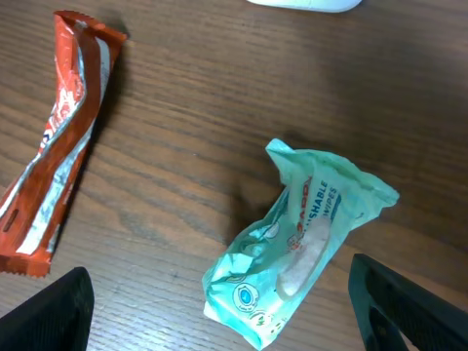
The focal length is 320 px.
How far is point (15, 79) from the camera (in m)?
0.235
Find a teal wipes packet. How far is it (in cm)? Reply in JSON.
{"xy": [258, 281], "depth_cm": 16.2}
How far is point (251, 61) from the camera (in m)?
0.225
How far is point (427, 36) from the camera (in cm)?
21.9
